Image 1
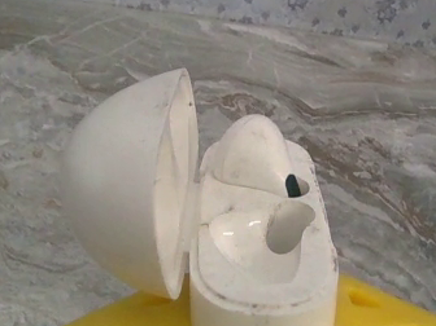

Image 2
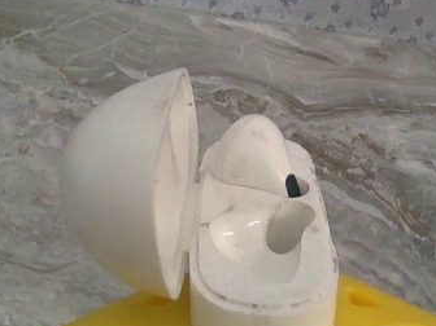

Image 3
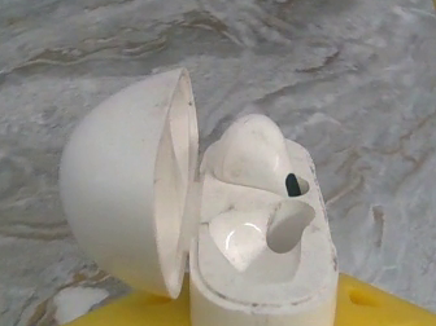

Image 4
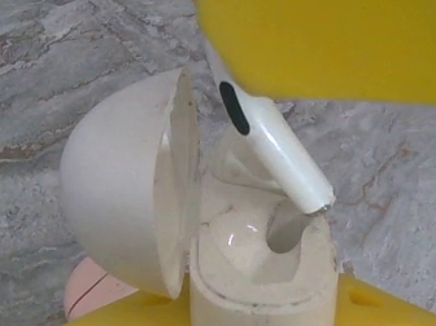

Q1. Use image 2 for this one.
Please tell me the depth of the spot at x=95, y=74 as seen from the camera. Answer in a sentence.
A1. Looking through the camera, the spot at x=95, y=74 is about 437 mm away.

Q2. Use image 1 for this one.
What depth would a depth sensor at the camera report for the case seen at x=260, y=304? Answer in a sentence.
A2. Seen from the camera, the case seen at x=260, y=304 lies at a depth of 62 mm.

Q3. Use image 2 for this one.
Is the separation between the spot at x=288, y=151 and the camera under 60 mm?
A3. no

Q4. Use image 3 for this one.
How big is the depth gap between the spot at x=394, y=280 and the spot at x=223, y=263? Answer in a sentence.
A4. Behind the spot at x=223, y=263, at a greater camera distance, sits the spot at x=394, y=280, by 176 mm.

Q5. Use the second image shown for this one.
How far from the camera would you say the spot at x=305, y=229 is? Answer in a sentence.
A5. Seen from the camera, the spot at x=305, y=229 lies at a depth of 75 mm.

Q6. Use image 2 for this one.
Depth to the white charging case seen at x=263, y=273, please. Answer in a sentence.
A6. As far as I can tell, the white charging case seen at x=263, y=273 is 70 mm from the camera.

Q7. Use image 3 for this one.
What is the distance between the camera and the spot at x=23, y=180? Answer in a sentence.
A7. The spot at x=23, y=180 appears at a camera distance of 255 mm.

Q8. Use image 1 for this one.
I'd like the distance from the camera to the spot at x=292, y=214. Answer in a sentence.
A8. The camera is separated from the spot at x=292, y=214 by 79 mm.

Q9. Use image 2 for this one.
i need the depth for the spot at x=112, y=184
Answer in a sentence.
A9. Measured from the camera, the spot at x=112, y=184 is 65 mm away.

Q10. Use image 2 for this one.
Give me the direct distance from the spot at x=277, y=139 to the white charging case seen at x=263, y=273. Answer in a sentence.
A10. The actual distance between the spot at x=277, y=139 and the white charging case seen at x=263, y=273 is close to 25 mm.

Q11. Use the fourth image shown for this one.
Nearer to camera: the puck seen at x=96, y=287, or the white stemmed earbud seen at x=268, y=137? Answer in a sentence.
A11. Between the puck seen at x=96, y=287 and the white stemmed earbud seen at x=268, y=137, the one more in the foreground is the white stemmed earbud.

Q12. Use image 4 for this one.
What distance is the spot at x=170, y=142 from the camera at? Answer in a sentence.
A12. The spot at x=170, y=142 has a depth from the camera of 70 mm.

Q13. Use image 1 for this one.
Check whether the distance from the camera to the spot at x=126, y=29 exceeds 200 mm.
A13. yes

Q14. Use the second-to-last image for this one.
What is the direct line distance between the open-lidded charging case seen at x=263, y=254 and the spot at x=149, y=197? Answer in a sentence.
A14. Between the open-lidded charging case seen at x=263, y=254 and the spot at x=149, y=197, the distance is 20 mm.

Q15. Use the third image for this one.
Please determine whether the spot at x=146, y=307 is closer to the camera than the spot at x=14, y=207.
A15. yes

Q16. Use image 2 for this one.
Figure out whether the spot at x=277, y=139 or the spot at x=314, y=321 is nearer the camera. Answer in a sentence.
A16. Comparing the spot at x=314, y=321 and the spot at x=277, y=139, the smaller distance from the camera belongs to the spot at x=314, y=321.

